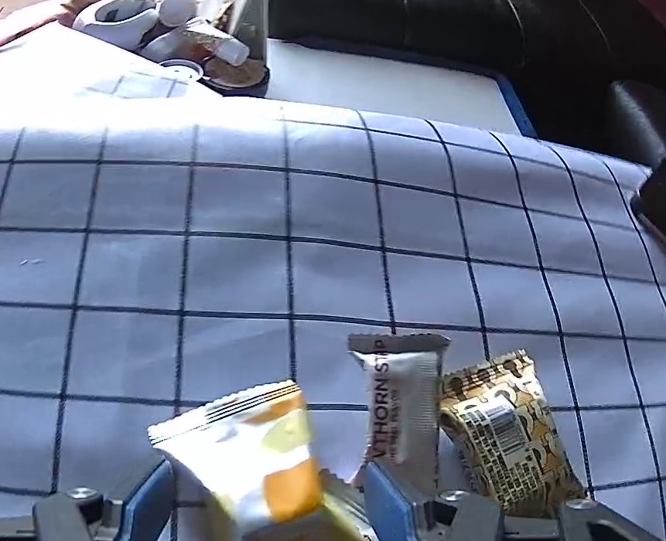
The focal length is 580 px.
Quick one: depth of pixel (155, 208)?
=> 9.2 inches
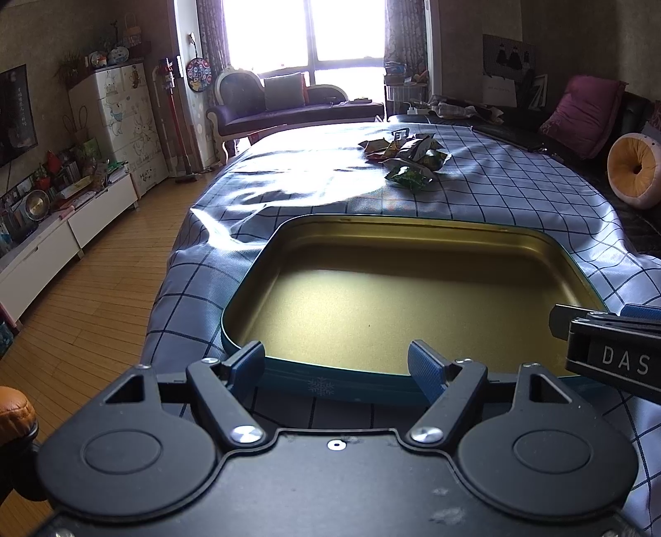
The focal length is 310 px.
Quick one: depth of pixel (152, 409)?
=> 2.4 inches
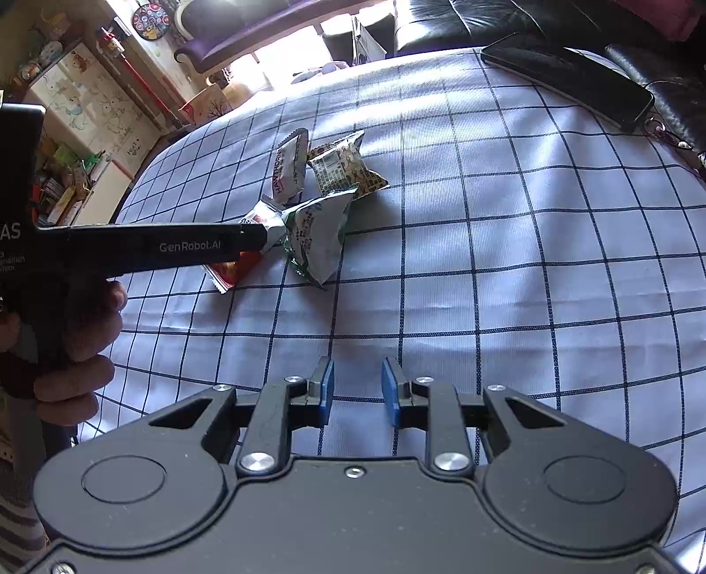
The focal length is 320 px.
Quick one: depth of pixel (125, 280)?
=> 11.8 inches
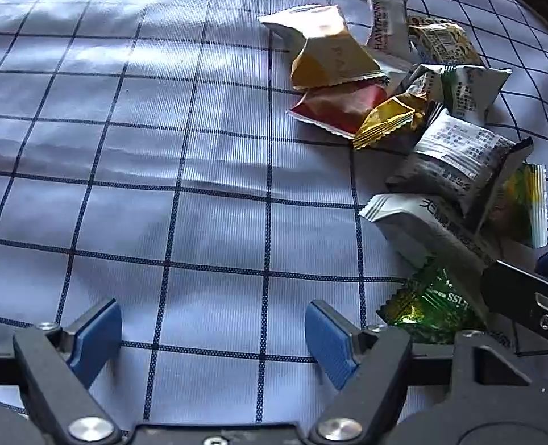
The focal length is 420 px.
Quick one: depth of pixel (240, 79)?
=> 8.9 inches
